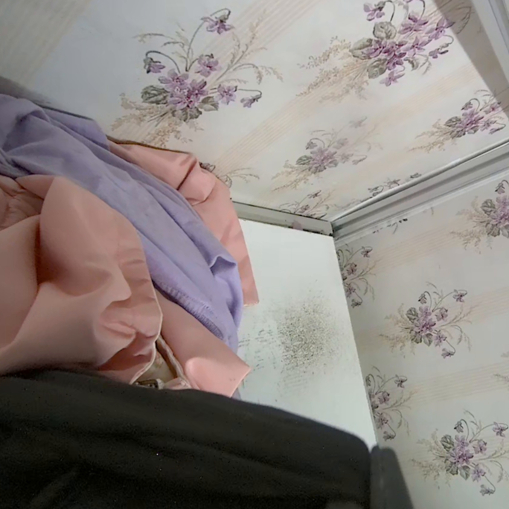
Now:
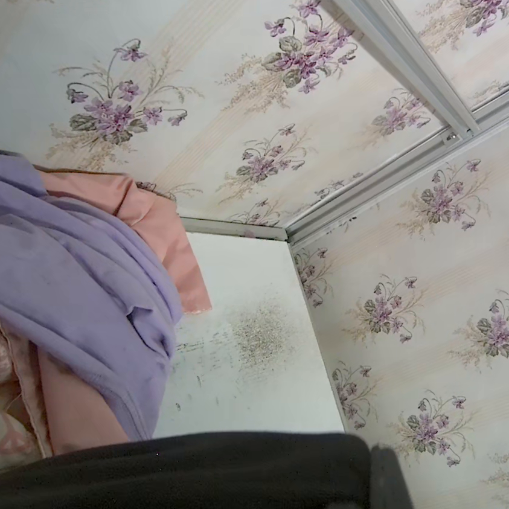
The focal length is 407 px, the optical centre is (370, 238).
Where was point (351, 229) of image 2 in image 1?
[400, 231]
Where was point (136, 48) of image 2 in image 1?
[224, 19]
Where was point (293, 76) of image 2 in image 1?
[378, 66]
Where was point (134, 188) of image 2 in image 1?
[197, 167]
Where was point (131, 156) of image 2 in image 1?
[196, 135]
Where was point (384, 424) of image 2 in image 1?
[415, 439]
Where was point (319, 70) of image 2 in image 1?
[406, 62]
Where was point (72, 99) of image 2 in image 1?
[148, 68]
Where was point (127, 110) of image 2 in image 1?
[201, 85]
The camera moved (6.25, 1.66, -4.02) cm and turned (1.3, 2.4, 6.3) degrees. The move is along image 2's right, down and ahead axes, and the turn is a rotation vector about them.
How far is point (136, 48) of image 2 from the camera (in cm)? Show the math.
Same point in image 1: (224, 19)
Lens distortion: small, but non-square pixels can throw off triangulation
Depth ≈ 36.3 cm
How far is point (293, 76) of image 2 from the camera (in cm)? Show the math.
Same point in image 1: (378, 66)
Lens distortion: small, but non-square pixels can throw off triangulation
Depth ≈ 47.4 cm
